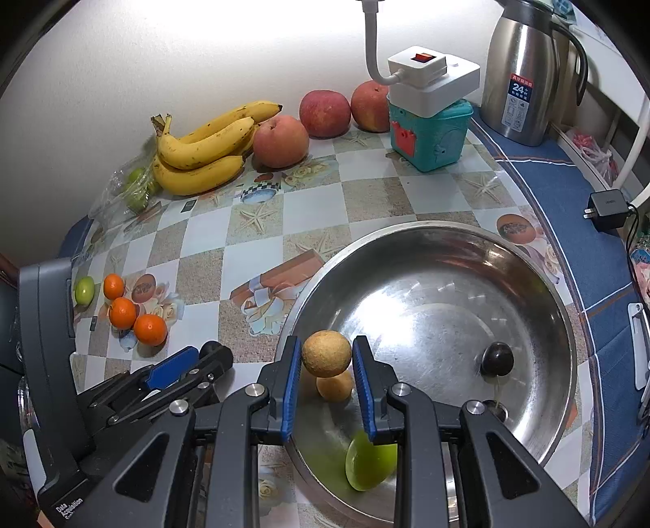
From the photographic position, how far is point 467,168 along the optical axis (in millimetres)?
248

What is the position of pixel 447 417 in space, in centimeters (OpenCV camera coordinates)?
(4.1, 4.6, 6.6)

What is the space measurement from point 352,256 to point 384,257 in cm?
2.8

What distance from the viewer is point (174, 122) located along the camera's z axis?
0.326 meters

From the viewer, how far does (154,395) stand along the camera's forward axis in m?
0.105

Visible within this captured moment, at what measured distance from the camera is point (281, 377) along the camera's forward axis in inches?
3.41

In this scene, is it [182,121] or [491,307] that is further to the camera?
[182,121]

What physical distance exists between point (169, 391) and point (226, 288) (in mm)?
132

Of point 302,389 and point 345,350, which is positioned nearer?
point 345,350

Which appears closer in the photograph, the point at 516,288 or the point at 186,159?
the point at 516,288

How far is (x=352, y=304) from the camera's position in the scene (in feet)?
0.642

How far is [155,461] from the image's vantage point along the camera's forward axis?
46 mm

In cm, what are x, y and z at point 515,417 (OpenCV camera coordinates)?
(15.1, 10.8, 12.9)

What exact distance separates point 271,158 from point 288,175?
3.1cm

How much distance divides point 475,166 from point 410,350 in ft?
0.797

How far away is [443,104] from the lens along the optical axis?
168 millimetres

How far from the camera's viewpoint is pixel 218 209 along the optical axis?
0.283 m

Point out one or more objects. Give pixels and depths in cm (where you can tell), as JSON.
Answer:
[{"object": "steel bowl", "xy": [540, 308]}, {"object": "round tan fruit", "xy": [326, 353], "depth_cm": 11.0}, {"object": "dark plum", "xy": [497, 358], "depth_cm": 14.1}]
